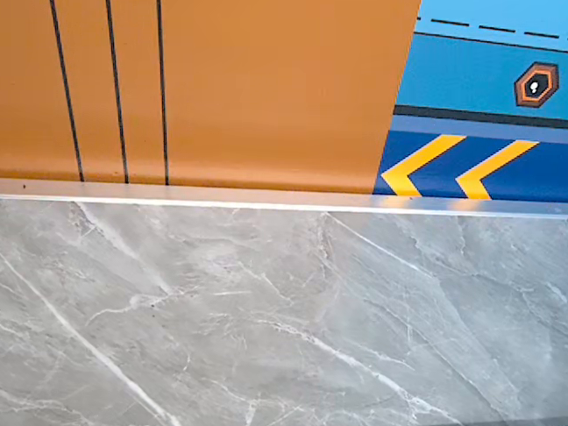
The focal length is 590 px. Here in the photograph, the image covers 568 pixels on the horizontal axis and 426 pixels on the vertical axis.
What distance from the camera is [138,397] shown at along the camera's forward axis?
40.1cm

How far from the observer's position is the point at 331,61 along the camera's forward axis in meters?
0.525

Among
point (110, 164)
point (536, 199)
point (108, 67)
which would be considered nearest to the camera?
point (108, 67)

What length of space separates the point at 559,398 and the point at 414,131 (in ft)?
0.886

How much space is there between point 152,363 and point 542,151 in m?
0.436

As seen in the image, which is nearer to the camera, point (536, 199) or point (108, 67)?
point (108, 67)

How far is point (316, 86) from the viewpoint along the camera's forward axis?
1.765ft

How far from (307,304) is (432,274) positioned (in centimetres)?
12.2

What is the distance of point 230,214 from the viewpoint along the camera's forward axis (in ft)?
1.770

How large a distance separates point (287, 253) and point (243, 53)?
0.513 feet

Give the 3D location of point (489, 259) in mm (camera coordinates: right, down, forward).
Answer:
(195, 41, 537)

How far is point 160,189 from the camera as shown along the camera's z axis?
0.551m

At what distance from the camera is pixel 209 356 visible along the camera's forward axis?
0.429 m

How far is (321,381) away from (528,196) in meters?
0.355

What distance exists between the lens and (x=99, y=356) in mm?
421

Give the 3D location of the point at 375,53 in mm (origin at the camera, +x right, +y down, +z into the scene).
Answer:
(82, -125, 523)

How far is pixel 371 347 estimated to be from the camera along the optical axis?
449 millimetres

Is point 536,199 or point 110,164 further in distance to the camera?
point 536,199

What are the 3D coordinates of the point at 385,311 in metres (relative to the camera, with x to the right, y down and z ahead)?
(0.085, 0.078, 0.478)

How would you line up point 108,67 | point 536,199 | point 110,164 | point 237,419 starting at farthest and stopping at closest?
1. point 536,199
2. point 110,164
3. point 108,67
4. point 237,419

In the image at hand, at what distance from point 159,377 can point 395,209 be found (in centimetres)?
27.5

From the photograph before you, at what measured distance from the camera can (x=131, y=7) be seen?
0.488 metres

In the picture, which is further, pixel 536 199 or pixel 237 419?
pixel 536 199
